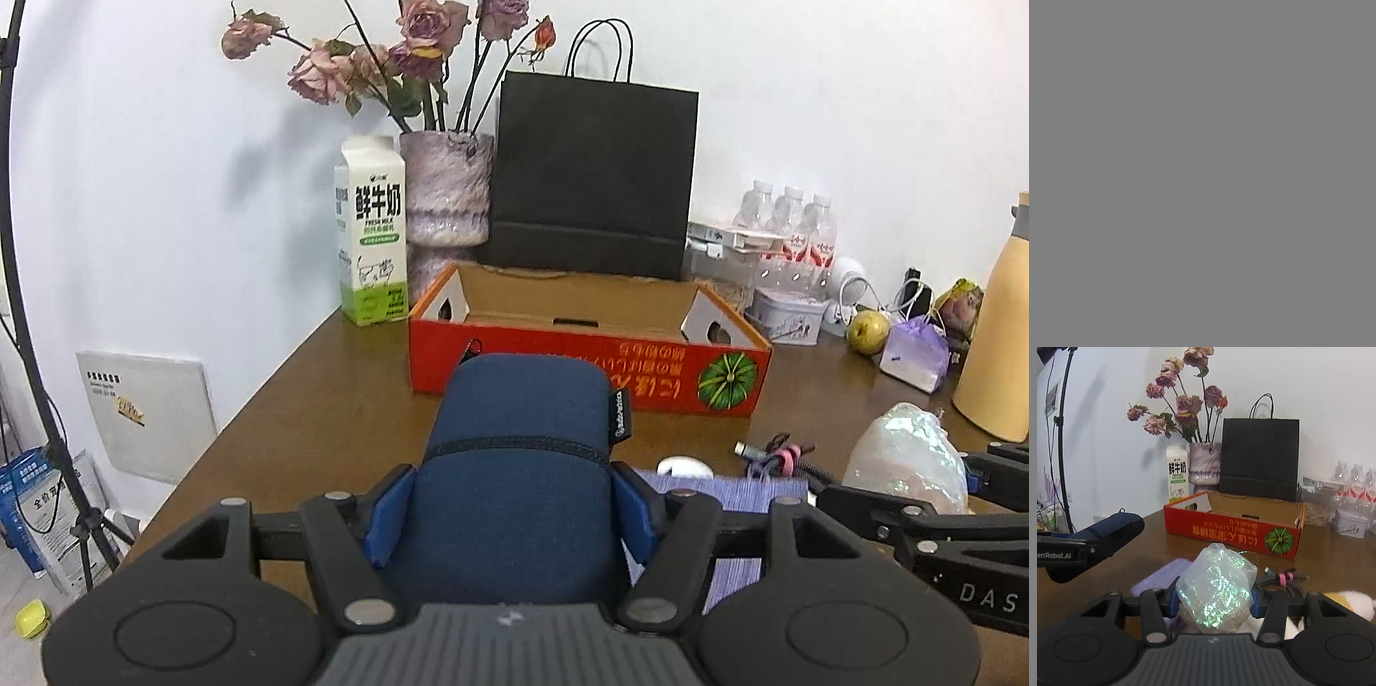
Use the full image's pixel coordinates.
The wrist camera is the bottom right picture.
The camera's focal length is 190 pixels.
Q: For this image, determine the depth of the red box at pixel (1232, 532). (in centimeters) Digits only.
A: 39.7
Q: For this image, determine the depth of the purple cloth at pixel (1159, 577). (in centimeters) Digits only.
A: 24.7
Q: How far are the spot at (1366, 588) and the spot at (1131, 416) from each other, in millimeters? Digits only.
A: 846
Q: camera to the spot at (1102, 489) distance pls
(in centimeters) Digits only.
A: 108.8
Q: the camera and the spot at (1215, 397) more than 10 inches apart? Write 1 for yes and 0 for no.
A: 1
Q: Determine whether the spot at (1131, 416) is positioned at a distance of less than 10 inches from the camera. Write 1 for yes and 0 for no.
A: 0
